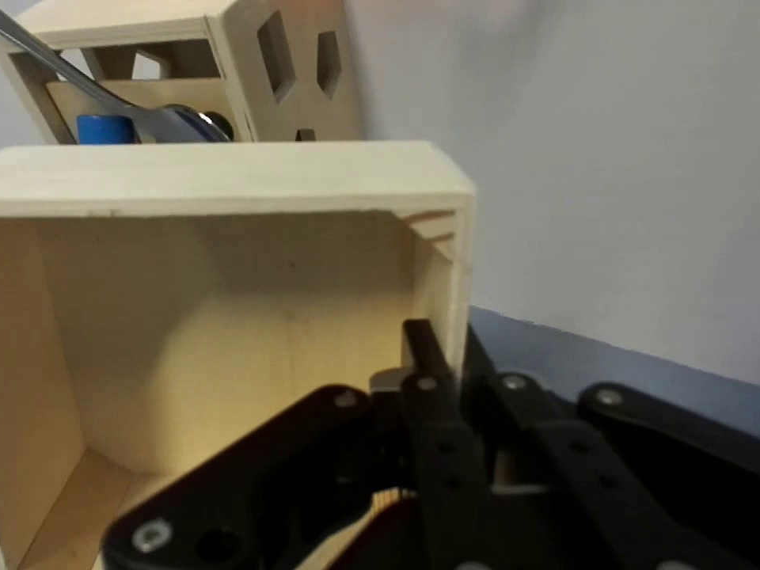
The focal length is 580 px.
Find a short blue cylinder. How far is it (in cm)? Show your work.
Location: (102, 129)
Opposite edges: (77, 129), (134, 129)
Apparent span = 134 - 77 = 57 px
Actual span ~ 3.2 cm
Depth = focal length * actual span / apparent span = 580 * 3.2 / 57 = 32.6 cm
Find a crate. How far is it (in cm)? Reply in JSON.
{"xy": [148, 286], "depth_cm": 20.4}
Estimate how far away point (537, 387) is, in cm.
12.6
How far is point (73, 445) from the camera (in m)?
0.220
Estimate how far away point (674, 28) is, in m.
0.317
